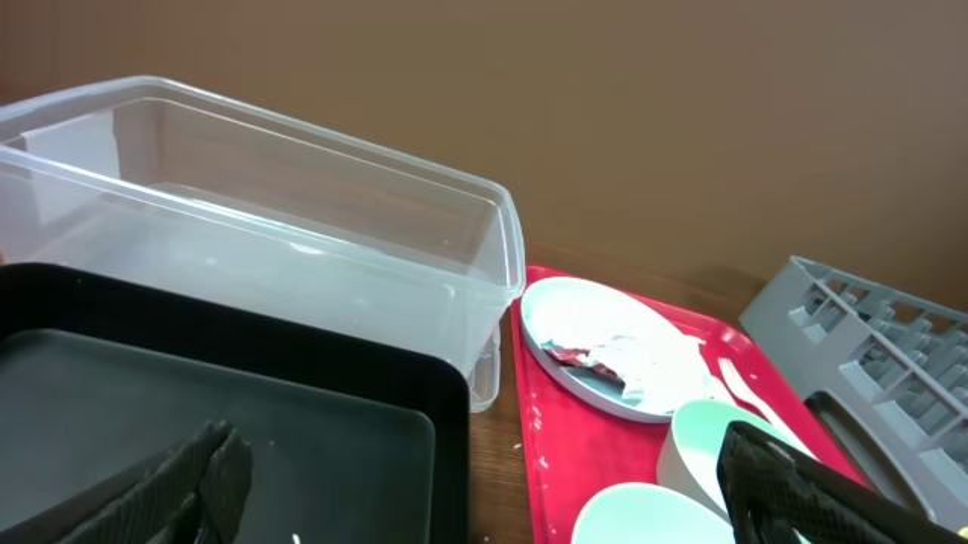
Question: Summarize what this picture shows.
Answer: A gripper's two dark fingers reach over a table holding a clear plastic bin, a black tray, a red tray with a plate, a fork and pale green cups, and a grey rack.

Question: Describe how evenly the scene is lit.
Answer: The scene is lit somewhat unevenly, with a bright, washed-out patch on the plate and darker areas elsewhere.

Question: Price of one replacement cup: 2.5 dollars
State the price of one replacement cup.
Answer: One replacement cup costs 2.5 dollars.

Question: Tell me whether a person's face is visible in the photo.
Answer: No, there isn't one.

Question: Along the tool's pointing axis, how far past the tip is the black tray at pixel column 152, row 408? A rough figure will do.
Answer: Approximately 129 mm.

